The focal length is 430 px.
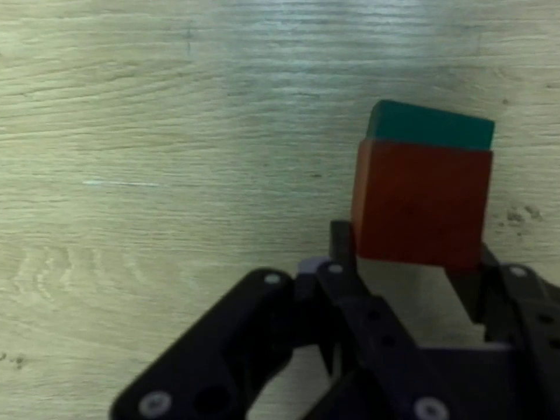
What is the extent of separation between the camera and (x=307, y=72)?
22.5 centimetres

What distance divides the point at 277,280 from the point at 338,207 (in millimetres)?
116

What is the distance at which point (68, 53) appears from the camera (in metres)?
0.239

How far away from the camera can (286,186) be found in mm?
234

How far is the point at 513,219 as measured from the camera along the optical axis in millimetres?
221

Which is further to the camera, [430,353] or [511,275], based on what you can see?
[511,275]

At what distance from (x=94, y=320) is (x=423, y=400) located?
23.1cm

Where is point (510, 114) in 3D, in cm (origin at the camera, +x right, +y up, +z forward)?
(12.0, 5.0, 21.4)

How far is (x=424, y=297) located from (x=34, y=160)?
23.0 cm

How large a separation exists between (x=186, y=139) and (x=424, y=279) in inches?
5.97

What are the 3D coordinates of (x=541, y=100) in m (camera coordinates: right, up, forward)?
(0.135, 0.057, 0.211)

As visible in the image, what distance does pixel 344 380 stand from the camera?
8.9 centimetres

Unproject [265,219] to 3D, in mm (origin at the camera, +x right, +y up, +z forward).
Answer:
(-8, -5, 238)

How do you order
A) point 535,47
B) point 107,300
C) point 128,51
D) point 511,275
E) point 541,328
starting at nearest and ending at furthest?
point 541,328, point 511,275, point 535,47, point 128,51, point 107,300

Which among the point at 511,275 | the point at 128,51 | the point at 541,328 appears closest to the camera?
the point at 541,328

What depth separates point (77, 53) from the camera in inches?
9.40

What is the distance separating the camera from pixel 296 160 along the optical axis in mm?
231

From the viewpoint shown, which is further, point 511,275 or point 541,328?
point 511,275

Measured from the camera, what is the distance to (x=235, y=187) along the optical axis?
237 millimetres

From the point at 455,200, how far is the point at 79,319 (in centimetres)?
22.4

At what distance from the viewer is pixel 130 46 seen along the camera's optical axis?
0.770 feet

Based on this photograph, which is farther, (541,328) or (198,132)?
(198,132)

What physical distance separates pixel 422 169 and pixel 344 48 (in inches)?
4.35
